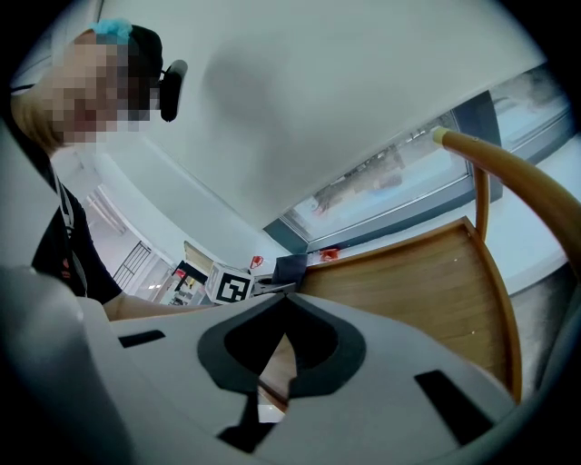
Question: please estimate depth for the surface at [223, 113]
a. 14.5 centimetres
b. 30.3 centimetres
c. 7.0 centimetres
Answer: b. 30.3 centimetres

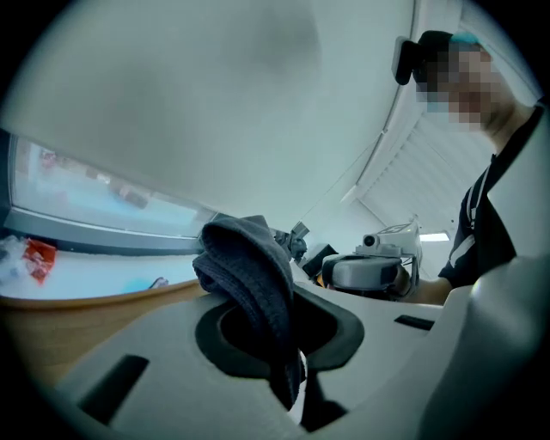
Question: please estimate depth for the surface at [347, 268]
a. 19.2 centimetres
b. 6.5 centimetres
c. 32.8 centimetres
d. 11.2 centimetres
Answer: d. 11.2 centimetres

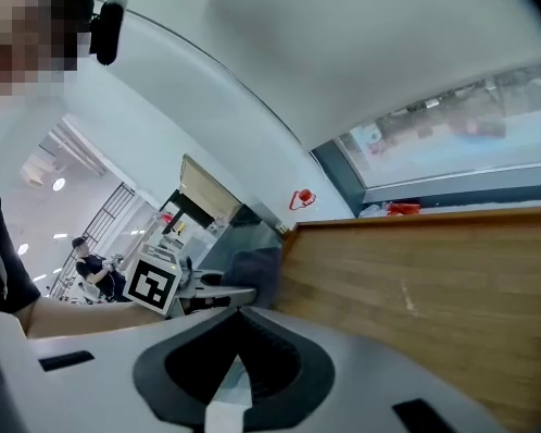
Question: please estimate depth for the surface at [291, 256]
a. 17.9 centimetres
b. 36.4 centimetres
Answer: b. 36.4 centimetres

